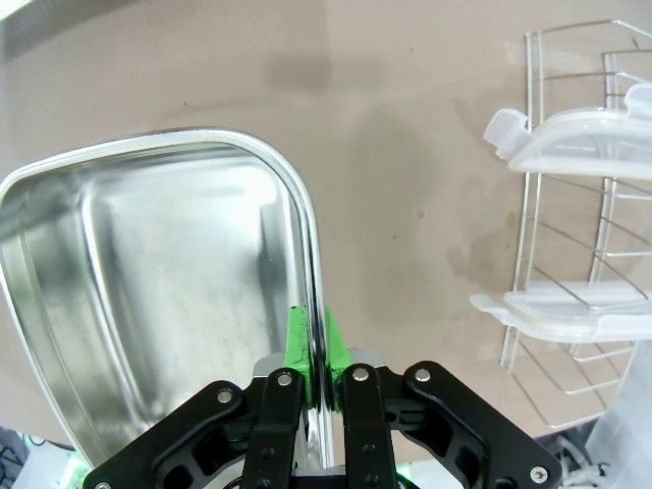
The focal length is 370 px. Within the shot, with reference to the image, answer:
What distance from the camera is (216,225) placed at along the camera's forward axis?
0.845 ft

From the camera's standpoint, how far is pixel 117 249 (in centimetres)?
25.8

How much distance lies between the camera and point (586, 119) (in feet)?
0.422

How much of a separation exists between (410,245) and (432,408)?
192 mm

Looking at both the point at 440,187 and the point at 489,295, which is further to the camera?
the point at 489,295

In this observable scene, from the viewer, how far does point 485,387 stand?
0.318 meters

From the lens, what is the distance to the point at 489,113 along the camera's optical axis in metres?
0.245

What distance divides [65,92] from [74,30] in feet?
0.180

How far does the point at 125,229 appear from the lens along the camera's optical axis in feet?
0.831

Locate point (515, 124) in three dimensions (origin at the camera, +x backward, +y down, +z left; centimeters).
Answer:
(-17.4, -6.8, -10.0)

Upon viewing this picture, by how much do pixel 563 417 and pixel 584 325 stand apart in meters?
0.270

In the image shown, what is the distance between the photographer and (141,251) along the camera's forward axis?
10.20 inches

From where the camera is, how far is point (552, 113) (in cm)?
24.2

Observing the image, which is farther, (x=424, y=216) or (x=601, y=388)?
(x=601, y=388)

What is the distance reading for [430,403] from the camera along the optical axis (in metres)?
0.092

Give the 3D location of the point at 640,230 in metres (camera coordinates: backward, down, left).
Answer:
(-0.272, -0.020, -0.305)

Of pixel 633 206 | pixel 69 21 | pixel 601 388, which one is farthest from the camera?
pixel 601 388

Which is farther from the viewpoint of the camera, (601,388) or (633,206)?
(601,388)

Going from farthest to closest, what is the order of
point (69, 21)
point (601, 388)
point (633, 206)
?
point (601, 388) > point (633, 206) > point (69, 21)

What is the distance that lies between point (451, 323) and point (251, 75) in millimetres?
249

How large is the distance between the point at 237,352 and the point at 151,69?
23.6 centimetres

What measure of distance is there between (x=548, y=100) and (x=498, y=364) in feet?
0.774

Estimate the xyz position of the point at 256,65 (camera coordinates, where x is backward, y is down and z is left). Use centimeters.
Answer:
(-23.3, -12.9, 5.2)
